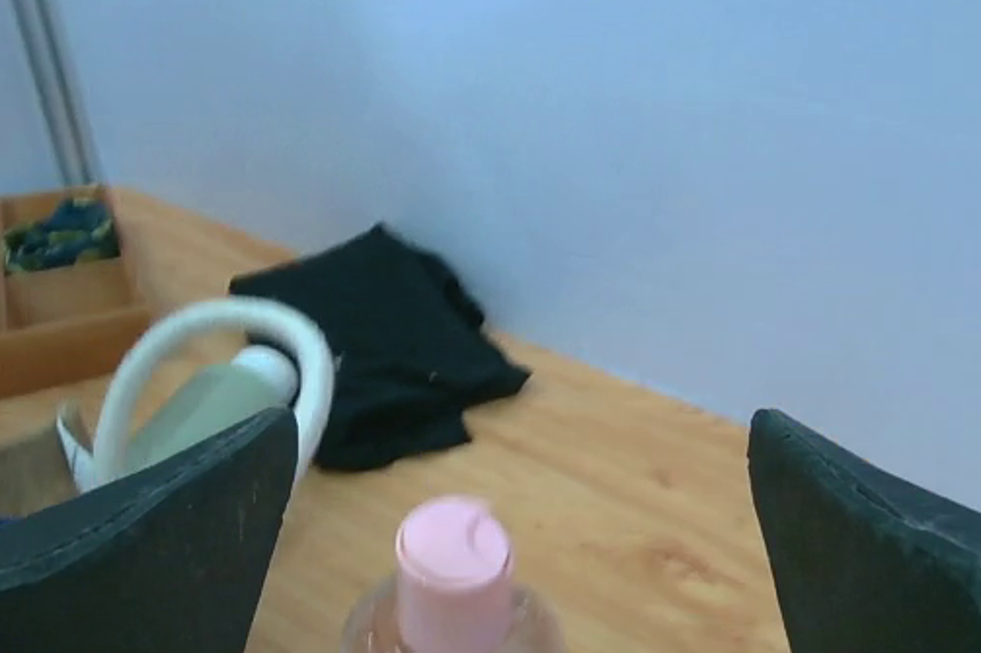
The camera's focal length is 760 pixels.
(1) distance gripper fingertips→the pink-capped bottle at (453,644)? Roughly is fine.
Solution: About 8cm
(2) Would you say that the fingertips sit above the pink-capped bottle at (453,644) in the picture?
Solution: Yes
